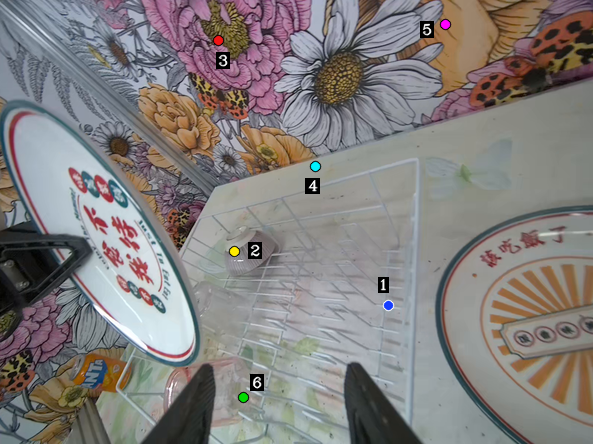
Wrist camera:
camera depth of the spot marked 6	369 millimetres.
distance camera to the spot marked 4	599 millimetres.
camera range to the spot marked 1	318 millimetres.
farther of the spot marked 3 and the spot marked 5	The spot marked 3.
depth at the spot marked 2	468 millimetres.
